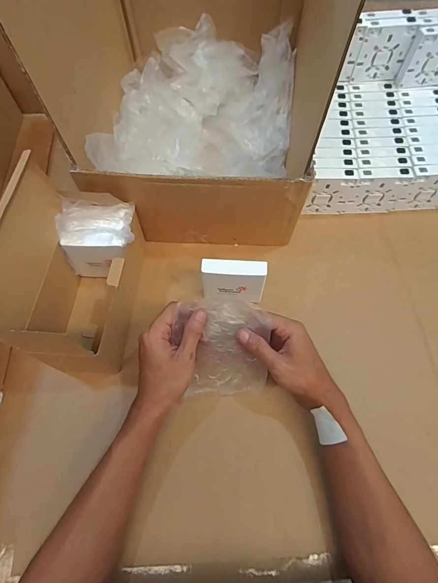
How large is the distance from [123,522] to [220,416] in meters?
0.157

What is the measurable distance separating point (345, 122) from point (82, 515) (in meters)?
0.656

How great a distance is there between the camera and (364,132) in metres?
0.550

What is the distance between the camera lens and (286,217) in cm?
47.9

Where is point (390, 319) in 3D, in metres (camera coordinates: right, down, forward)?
(0.259, 0.042, 0.508)

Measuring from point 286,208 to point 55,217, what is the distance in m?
0.306

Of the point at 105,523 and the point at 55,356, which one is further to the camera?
the point at 55,356

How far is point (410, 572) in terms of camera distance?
1.043 ft

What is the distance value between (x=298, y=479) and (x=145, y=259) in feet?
1.236

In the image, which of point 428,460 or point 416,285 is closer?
point 428,460

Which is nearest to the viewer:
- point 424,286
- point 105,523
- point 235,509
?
point 105,523

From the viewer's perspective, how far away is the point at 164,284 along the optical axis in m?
0.521

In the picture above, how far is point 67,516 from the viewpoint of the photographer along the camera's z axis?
345 millimetres

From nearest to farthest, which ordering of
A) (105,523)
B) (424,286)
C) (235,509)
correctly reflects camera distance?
(105,523), (235,509), (424,286)

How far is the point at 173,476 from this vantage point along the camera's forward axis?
16.34 inches

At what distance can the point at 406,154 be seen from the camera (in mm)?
534

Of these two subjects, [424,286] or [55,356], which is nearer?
[55,356]

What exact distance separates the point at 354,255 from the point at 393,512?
1.197ft

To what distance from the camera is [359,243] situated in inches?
22.59

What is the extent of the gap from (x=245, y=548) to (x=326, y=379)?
0.213 metres

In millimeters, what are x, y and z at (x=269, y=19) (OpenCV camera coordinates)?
(79, -424, 522)

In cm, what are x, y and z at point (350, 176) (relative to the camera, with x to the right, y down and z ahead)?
(20.1, -17.5, 51.2)

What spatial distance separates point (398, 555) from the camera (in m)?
0.325
